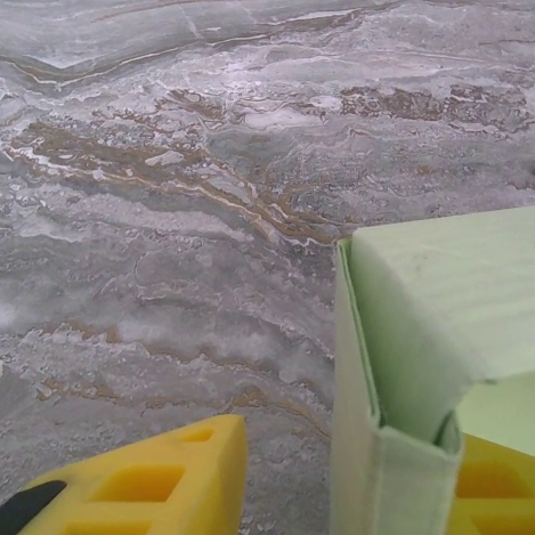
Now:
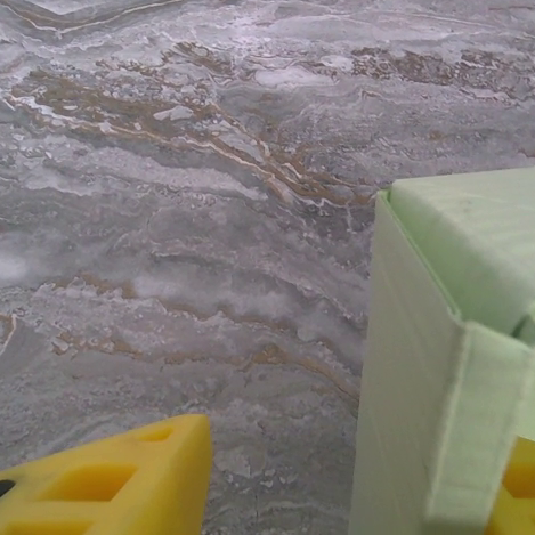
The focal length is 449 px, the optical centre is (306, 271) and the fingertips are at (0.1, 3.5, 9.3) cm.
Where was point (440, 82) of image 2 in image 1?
[429, 118]
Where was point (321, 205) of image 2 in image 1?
[306, 245]
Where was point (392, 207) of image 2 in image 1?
[348, 261]
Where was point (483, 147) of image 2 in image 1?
[471, 181]
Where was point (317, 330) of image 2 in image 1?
[299, 371]
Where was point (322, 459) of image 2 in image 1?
[300, 505]
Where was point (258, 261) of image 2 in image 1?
[242, 303]
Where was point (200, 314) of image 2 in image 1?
[182, 357]
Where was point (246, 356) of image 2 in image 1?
[227, 399]
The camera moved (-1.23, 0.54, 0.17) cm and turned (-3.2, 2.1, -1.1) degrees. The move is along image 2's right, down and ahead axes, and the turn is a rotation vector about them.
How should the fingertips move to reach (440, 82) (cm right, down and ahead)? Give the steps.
In image 1: (429, 118)
Lens distortion: small
Corrected for the turn = (429, 118) rotated by (3.2, -2.1, 1.1) degrees = (417, 93)
Shift in x = 417 − 440 = -23 px
Pixels from centre = 417 − 306 = 111 px
Depth = (focal length × move right − pixels from centre × move ahead) / shift = (449 × (-1.23) − 111 × 0.17) / (-23) = (-552.27 − 18.87) / (-23) = -571.14 / (-23) = 24.8 cm
Right of the camera = (x − centre x) × depth / focal length = (440 − 306) × 24.8 / 449 = 7.4 cm
Down from the camera = (y − centre y) × depth / focal length = (82 − 271) × 24.8 / 449 = -10.4 cm
From the fingertips = (right, down, depth) − fingertips = (7.4, -10.4, 24.8) − (0.1, 3.5, 9.3) = (7.3, -13.9, 15.5) cm
Would the fingertips close on that exact spot? no
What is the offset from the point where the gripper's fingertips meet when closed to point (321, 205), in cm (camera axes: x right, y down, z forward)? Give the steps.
In image 1: (306, 245)
Lens distortion: small
Corrected for the turn = (306, 245) rotated by (3.2, -2.1, 1.1) degrees = (290, 220)
Shift in x = 290 − 321 = -31 px
Pixels from centre = 290 − 306 = -16 px
Depth = (focal length × move right − pixels from centre × move ahead) / shift = (449 × (-1.23) − (-16) × 0.17) / (-31) = (-552.27 − (-2.72)) / (-31) = -549.55 / (-31) = 17.7 cm
Right of the camera = (x − centre x) × depth / focal length = (321 − 306) × 17.7 / 449 = 0.6 cm
Down from the camera = (y − centre y) × depth / focal length = (205 − 271) × 17.7 / 449 = -2.6 cm
From the fingertips = (right, down, depth) − fingertips = (0.6, -2.6, 17.7) − (0.1, 3.5, 9.3) = (0.5, -6.1, 8.4) cm
Would the fingertips close on that exact spot? no
